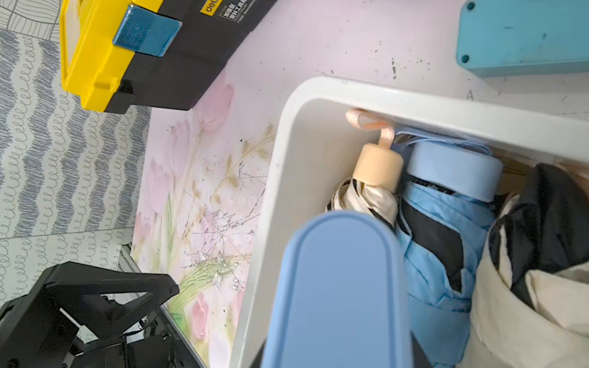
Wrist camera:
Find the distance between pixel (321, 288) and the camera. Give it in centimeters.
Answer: 7.3
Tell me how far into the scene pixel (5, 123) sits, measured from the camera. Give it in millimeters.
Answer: 659
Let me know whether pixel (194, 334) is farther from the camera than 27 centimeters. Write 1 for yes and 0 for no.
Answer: 1
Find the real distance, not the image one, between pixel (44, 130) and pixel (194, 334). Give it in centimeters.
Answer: 45.7
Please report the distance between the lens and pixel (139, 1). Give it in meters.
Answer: 0.375
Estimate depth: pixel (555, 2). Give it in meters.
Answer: 0.186
